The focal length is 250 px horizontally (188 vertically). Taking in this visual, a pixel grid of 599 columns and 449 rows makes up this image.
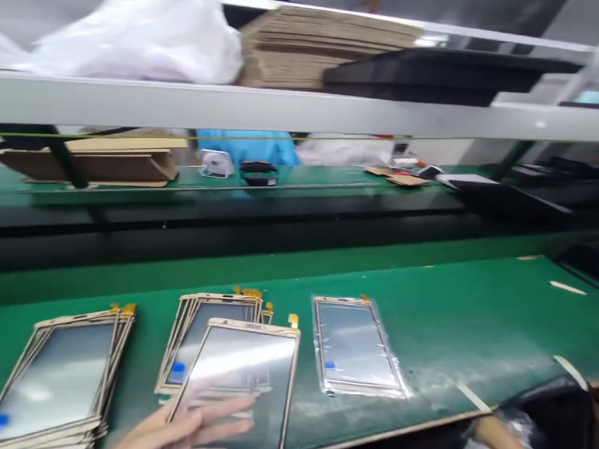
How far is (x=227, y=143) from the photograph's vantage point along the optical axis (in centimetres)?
126.0

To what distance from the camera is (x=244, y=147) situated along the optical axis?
4.146ft

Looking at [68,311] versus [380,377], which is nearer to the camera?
[380,377]

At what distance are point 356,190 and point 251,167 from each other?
0.560m

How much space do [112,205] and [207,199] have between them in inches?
15.78

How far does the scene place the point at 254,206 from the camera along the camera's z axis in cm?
116.0

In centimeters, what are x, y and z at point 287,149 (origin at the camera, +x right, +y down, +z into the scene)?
(-7.6, -58.7, 146.7)

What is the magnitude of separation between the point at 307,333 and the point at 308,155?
1.931 metres

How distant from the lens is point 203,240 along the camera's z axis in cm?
115.6

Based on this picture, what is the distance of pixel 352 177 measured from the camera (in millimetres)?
1390

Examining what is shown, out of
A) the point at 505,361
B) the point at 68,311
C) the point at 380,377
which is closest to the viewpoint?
the point at 380,377

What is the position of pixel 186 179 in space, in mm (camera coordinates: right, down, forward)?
(-525, -282, 1099)

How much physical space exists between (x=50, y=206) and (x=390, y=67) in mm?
1318

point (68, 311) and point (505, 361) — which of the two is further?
point (68, 311)

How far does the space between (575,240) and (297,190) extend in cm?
97.1

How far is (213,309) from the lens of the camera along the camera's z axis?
1.454 ft

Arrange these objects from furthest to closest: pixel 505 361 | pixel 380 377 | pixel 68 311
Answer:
1. pixel 68 311
2. pixel 505 361
3. pixel 380 377

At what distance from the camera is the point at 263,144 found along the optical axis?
130.3 cm

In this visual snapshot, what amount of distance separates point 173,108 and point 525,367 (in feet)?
2.520

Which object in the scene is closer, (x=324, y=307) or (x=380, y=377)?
(x=380, y=377)

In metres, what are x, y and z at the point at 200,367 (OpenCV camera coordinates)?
(-0.137, 0.263, 0.322)

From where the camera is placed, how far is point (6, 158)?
2.535 feet

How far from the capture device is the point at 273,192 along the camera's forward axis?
3.835ft
